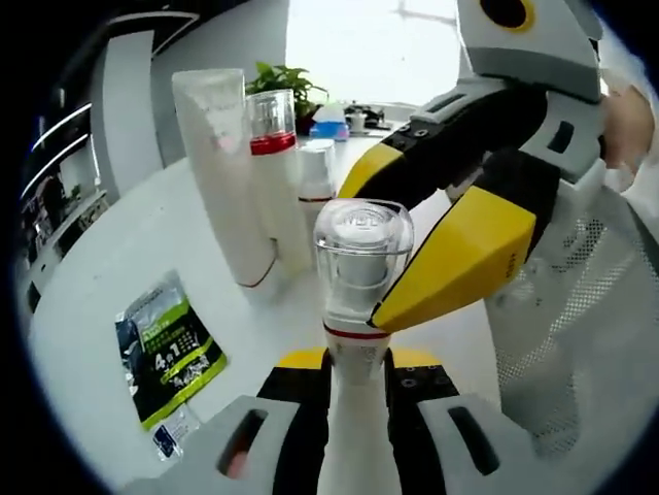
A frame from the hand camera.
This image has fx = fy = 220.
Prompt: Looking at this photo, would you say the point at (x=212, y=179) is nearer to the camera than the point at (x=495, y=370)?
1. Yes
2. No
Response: 1

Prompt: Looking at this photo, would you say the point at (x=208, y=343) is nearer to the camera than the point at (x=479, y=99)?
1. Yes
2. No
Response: 2

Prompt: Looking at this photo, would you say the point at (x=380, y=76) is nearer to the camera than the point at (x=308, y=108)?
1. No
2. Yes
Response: 1

